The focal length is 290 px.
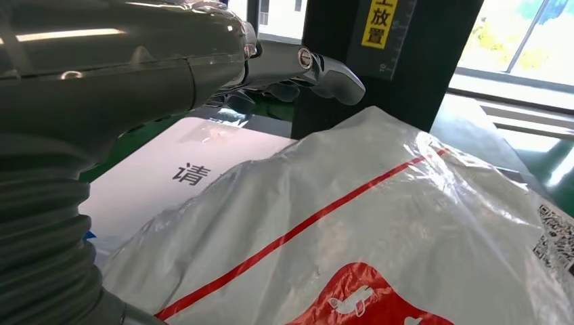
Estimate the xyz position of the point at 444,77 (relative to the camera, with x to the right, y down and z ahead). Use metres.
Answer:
(0.152, -0.086, 0.283)

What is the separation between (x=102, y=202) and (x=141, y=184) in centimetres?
3.5

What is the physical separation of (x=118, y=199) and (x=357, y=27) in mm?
266

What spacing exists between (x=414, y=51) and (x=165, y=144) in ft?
0.904

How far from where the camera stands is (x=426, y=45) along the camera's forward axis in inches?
10.69

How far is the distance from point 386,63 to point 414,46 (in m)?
0.029

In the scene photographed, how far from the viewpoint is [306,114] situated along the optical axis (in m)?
0.344

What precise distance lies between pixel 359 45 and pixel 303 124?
0.353 feet

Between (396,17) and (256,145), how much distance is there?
0.194 meters

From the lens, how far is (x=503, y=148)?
429mm

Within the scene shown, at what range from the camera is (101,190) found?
9.78 inches

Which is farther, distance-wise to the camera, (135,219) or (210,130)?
(210,130)

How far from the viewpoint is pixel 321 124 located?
34.4cm

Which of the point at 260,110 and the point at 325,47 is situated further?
the point at 260,110

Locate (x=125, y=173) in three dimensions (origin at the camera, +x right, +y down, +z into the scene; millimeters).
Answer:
(-153, 8, 272)

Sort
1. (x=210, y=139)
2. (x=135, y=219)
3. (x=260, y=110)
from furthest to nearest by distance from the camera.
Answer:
1. (x=260, y=110)
2. (x=210, y=139)
3. (x=135, y=219)

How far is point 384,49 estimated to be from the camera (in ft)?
0.928

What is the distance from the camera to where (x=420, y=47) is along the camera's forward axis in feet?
0.899

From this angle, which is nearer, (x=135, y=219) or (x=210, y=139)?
(x=135, y=219)

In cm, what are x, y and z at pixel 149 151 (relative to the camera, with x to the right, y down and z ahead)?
(-14.8, -1.5, 30.9)

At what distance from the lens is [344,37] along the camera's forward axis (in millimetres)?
287

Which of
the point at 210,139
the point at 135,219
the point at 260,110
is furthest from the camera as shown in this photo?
the point at 260,110

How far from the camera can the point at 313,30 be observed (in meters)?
0.293
